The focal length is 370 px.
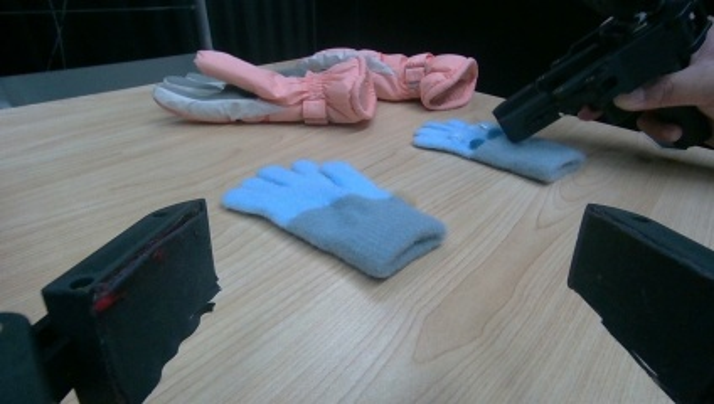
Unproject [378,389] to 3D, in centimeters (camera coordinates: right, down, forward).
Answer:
(0.8, 7.0, 13.6)

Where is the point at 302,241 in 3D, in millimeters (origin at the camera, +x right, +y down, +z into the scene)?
(-31, 22, 208)

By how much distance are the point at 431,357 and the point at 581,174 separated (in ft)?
0.73

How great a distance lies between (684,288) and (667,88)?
26.1 centimetres

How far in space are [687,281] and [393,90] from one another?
37.7cm

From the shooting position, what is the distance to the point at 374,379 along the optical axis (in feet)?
0.46

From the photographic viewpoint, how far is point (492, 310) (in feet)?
0.56

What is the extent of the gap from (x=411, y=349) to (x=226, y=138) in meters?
0.25

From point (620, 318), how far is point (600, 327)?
0.358ft

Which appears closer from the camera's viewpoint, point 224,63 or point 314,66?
point 224,63

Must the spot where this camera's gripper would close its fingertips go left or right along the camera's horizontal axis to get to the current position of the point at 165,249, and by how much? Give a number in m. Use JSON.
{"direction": "left", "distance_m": 0.048}

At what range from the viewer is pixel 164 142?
317mm

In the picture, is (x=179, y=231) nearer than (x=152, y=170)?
Yes

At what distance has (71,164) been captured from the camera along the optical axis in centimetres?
27.8

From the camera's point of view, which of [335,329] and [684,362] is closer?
[684,362]

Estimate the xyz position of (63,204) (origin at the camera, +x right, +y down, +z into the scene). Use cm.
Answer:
(-18.8, 0.1, 23.2)

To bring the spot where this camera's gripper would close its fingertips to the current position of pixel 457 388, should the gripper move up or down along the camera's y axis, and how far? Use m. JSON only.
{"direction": "down", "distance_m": 0.063}

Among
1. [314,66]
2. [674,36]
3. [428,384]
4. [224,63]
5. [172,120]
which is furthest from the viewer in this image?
[314,66]

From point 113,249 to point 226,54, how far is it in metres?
0.32

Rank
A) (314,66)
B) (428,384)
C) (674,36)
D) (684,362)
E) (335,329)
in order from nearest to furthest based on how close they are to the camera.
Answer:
(684,362) < (428,384) < (335,329) < (674,36) < (314,66)

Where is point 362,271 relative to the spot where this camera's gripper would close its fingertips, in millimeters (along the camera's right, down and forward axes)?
(-7, 28, 75)

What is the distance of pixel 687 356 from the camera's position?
0.202 ft

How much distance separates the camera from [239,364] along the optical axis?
142 millimetres

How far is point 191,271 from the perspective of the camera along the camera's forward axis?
0.08 m

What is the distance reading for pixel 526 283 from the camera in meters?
0.18

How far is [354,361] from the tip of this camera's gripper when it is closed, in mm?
65

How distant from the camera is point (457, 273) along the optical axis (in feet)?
0.62
